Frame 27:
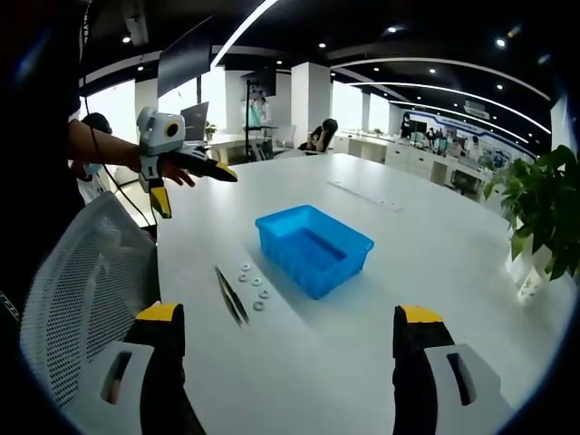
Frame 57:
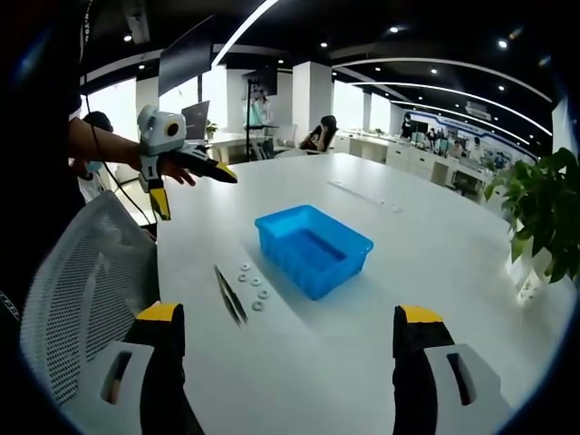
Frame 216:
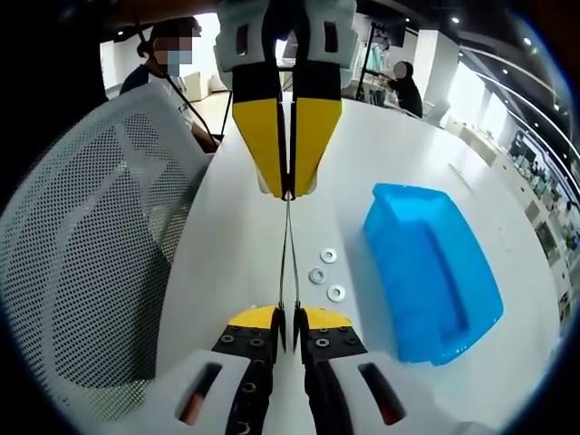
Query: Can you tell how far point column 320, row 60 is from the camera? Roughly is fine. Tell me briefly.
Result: It's roughly 6 centimeters from the lens.
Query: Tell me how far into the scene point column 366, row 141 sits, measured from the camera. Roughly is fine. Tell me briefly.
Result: The depth is 36 centimeters.
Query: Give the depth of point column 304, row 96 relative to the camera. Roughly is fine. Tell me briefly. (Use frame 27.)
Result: I'd estimate 369 centimeters.
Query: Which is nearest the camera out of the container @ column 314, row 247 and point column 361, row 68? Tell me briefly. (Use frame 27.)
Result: Pretty sure it's the container @ column 314, row 247.
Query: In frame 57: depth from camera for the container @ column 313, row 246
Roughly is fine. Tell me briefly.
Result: Maybe 35 centimeters.
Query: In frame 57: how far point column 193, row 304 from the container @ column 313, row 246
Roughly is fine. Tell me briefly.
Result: 23 centimeters
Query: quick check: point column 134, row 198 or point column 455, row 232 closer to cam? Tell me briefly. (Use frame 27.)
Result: Closer: point column 455, row 232
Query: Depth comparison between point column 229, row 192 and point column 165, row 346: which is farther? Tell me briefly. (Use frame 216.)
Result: Point column 229, row 192 is the more distant one.
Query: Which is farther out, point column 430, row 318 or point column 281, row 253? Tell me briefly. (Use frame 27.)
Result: Point column 281, row 253 is further.
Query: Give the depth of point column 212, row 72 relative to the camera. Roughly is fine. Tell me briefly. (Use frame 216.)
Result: Maybe 312 centimeters.
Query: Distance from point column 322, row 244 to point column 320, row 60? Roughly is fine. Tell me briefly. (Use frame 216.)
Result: 16 centimeters or so.
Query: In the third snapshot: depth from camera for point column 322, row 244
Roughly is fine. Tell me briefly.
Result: It's roughly 18 centimeters from the lens.
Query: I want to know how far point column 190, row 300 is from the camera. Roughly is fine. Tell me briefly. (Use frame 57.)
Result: Around 23 centimeters.
